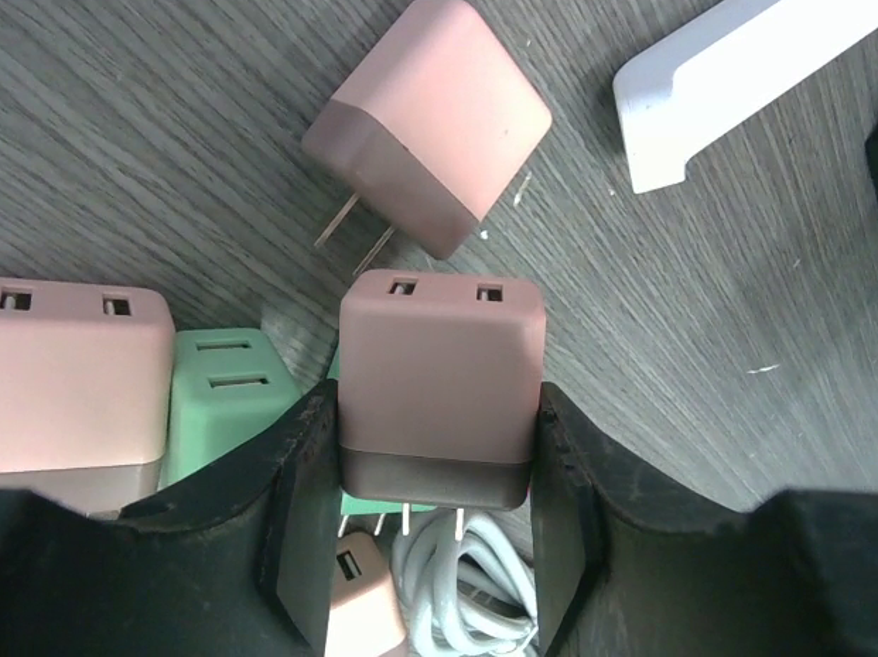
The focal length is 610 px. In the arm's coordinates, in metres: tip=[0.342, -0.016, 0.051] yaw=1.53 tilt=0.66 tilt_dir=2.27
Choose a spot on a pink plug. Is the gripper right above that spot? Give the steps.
Pink plug: at (441, 389)
Spot straight below the gripper: (369, 335)
Offset right in the image ≈ -0.011 m, ignoring height (the point only appears right of the landing spot because of the viewpoint)
Offset up in the image ≈ 0.017 m, ignoring height (the point only appears below the landing spot because of the viewpoint)
Image right, in the arm's axes = (cos(yaw), sin(yaw)) = (cos(1.53), sin(1.53)) = (0.041, 0.999)
Image up, in the arm's axes = (-sin(yaw), cos(yaw)) = (-0.999, 0.041)
Move = offset right · image right + offset up · image up = -0.011 · (0.041, 0.999) + 0.017 · (-0.999, 0.041) = (-0.017, -0.010) m
Goal = tip + move = (0.342, -0.016) + (-0.017, -0.010) = (0.325, -0.026) m
Distance to move = √((-0.017)² + (-0.010)²) = 0.01972 m
Lined up (within 0.02 m)? 0.01972 < 0.02, so yes
